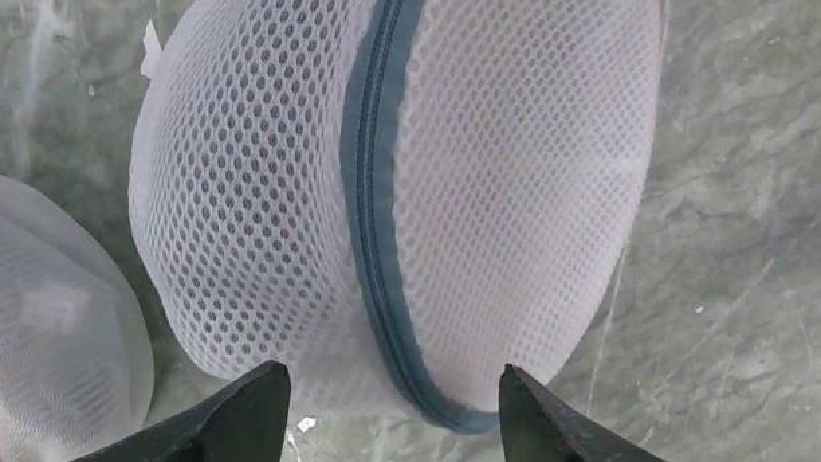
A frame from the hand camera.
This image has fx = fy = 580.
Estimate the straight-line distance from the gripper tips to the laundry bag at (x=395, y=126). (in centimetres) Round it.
6 centimetres
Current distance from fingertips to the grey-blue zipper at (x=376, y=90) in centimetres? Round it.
7 centimetres
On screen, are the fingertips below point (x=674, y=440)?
no
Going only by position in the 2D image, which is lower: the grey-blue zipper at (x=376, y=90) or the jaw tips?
the jaw tips
